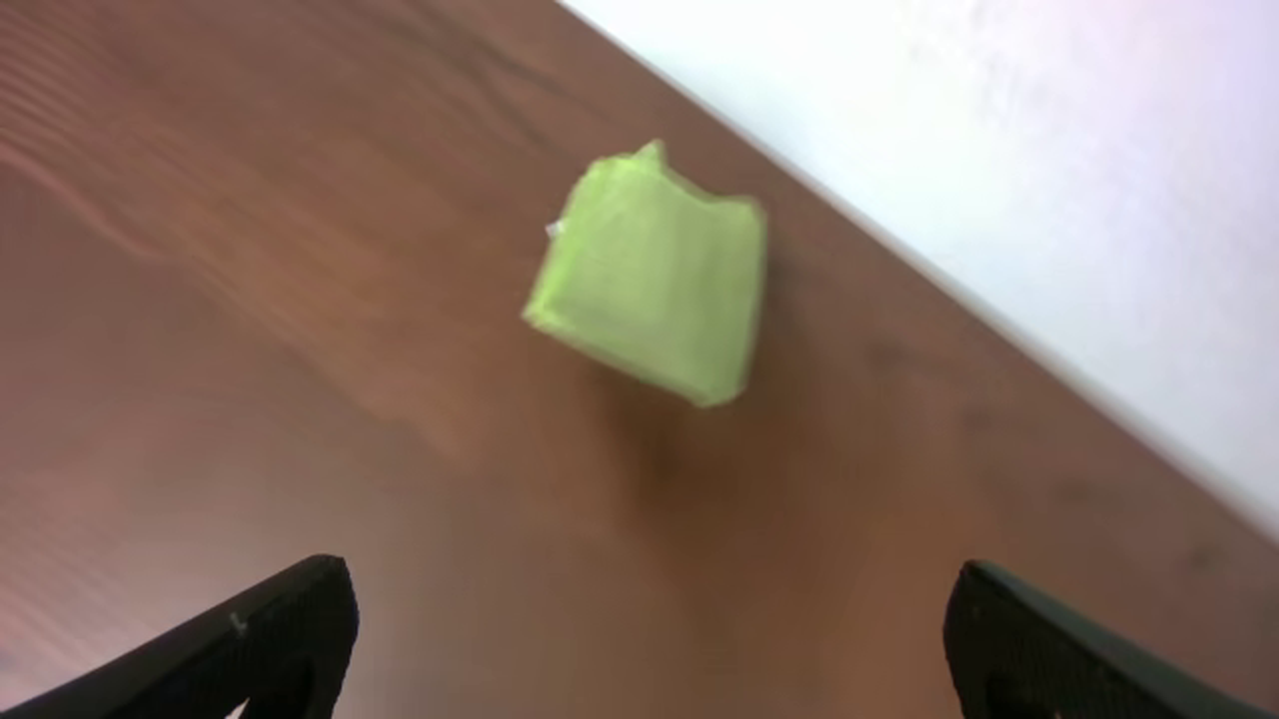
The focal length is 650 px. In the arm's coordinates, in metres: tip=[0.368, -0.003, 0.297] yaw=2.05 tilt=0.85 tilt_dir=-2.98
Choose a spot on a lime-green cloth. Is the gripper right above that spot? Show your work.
Lime-green cloth: at (650, 280)
Going straight down, the gripper lands at: (457, 589)
Error right in the image ~ 0.090 m
Error up in the image ~ 0.180 m
Image right, in the arm's axes = (cos(yaw), sin(yaw)) = (cos(2.05), sin(2.05)) = (-0.461, 0.887)
Image up, in the arm's axes = (-sin(yaw), cos(yaw)) = (-0.887, -0.461)
Move = error right * image right + error up * image up = 0.090 * (-0.461, 0.887) + 0.180 * (-0.887, -0.461) = (-0.201, -0.003) m
Goal = tip + move = (0.368, -0.003) + (-0.201, -0.003) = (0.167, -0.006) m
Distance to move = sqrt((-0.201)**2 + (-0.003)**2) = 0.201 m
Lined up (within 0.02 m)? 0.201 >= 0.02, so no
